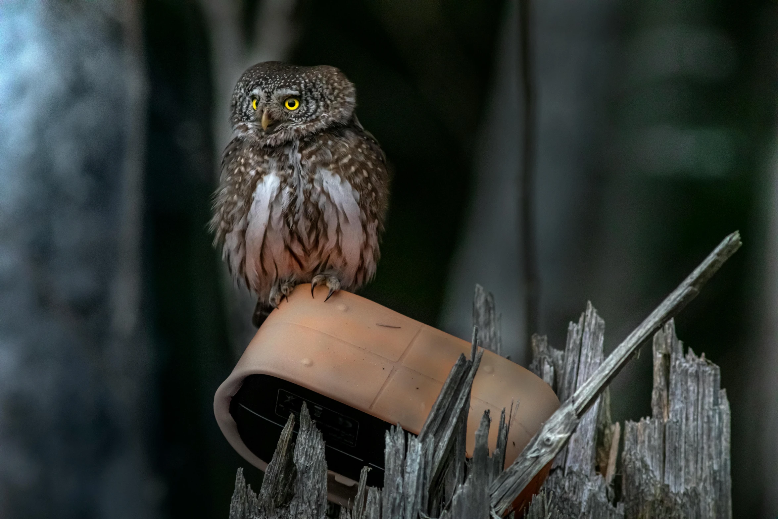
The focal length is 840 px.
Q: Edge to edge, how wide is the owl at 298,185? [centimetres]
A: 10.8 cm
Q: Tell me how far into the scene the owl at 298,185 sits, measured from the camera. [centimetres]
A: 52.0 cm
